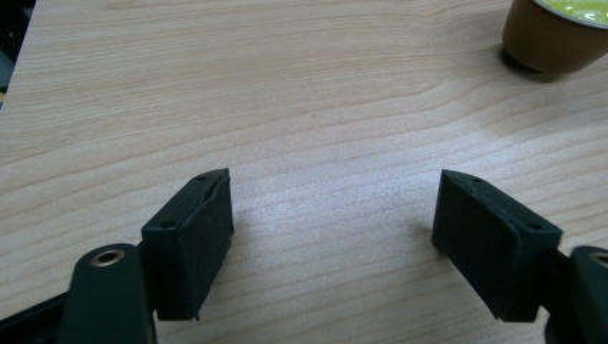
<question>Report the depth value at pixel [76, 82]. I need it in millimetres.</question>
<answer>142</answer>
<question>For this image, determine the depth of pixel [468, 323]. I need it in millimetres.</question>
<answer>94</answer>
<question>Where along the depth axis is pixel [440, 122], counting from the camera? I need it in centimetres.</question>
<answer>13.1</answer>
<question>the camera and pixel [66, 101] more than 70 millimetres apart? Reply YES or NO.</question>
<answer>YES</answer>
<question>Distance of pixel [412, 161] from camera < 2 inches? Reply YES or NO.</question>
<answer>NO</answer>
